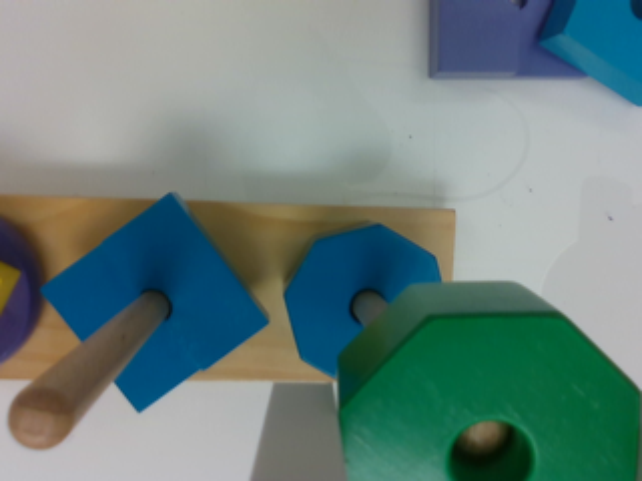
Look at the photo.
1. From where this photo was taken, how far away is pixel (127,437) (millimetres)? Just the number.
317
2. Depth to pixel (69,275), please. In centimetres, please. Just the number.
25.8
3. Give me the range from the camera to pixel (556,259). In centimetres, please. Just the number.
32.5
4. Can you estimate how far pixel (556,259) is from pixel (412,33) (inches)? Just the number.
5.5
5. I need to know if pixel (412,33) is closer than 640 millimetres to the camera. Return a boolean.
True
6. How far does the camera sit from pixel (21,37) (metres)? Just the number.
0.299
